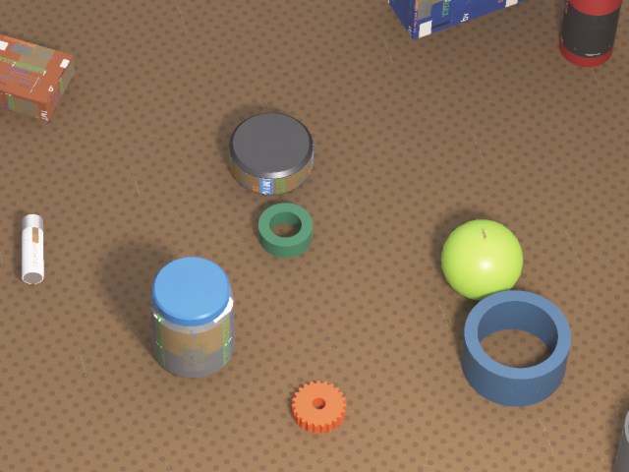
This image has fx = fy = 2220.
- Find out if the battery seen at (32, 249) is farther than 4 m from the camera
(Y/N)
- N.
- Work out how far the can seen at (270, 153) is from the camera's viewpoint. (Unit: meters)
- Around 2.23 m.
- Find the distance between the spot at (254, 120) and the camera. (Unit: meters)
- Around 2.25 m.
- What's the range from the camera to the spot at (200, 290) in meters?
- Around 2.05 m.
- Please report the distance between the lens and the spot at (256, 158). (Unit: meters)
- Around 2.22 m.
